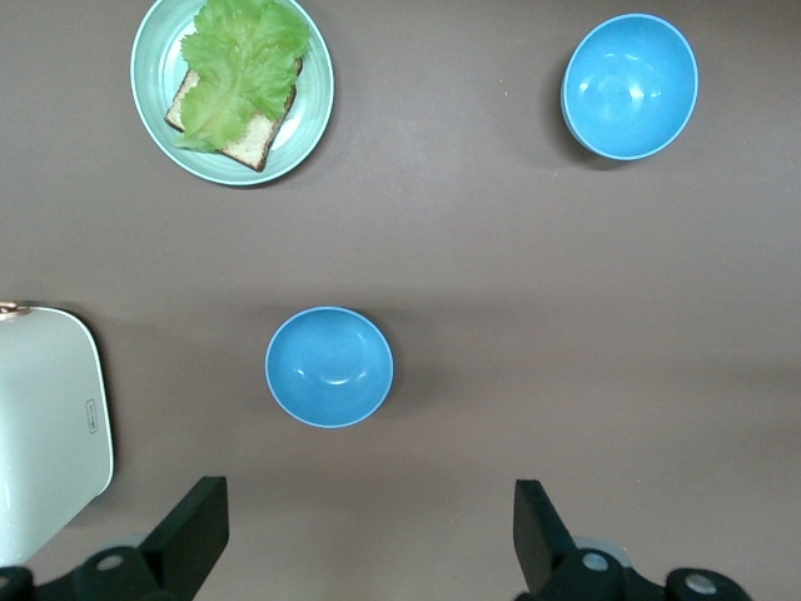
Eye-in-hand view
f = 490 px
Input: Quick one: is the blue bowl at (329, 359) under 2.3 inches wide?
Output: no
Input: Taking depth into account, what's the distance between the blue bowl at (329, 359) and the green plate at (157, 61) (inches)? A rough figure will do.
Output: 14 inches
